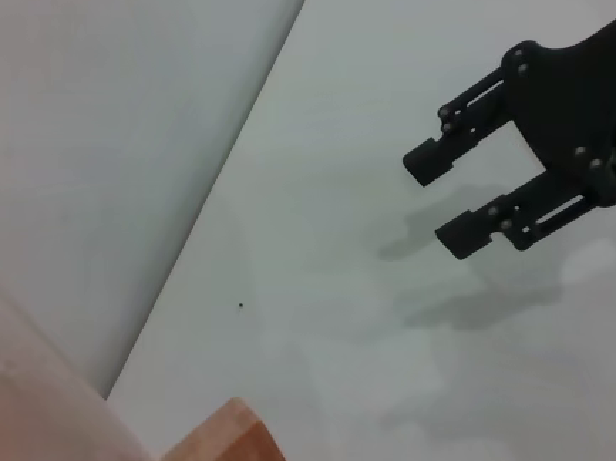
From where this photo was taken, how far away is point [424, 172]? (in inches) Digits only. -> 17.0
Compare point [453, 363] with point [178, 231]: which one is closer to the camera? -> point [453, 363]
Can you estimate how far point [151, 57] is from point [424, 172]? (in inches) Digits only. -> 7.5
How far back from the lens is point [201, 407]? (in inches) Digits only. -> 18.0
Give me the range from the camera to point [148, 161]. (in inches) Digits only. -> 20.6
please estimate depth for point [219, 275]
(in inches) Digits only. -> 20.4
What's the camera depth reading for point [151, 57]? (in inches) Digits only. -> 20.5
